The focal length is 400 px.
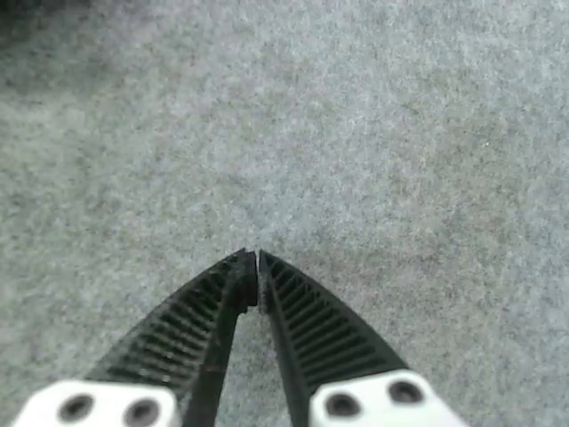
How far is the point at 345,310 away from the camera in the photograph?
0.101m

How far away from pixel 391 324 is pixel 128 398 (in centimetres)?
10.1

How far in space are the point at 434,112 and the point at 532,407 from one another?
0.118m

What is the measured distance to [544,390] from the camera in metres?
0.153

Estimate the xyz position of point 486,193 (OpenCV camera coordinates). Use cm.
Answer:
(7.9, -0.5, 15.6)

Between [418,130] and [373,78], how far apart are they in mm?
26

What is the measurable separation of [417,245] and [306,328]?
0.072m

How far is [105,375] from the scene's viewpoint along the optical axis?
8.0cm

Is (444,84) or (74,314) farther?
(444,84)

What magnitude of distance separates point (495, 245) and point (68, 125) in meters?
0.159

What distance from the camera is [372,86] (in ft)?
0.499

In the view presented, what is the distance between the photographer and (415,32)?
0.156m

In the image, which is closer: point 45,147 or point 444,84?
point 45,147

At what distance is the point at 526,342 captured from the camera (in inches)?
6.05

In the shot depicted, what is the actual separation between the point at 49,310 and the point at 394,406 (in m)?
0.111

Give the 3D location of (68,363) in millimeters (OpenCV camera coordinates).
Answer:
(-68, 50, 130)

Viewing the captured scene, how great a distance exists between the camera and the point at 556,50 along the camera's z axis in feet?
0.542

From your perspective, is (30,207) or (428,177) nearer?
(30,207)

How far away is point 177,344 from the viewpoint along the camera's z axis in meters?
0.089

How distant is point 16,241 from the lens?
131 mm

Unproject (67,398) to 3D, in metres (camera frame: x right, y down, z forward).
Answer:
(-0.038, 0.034, 0.072)
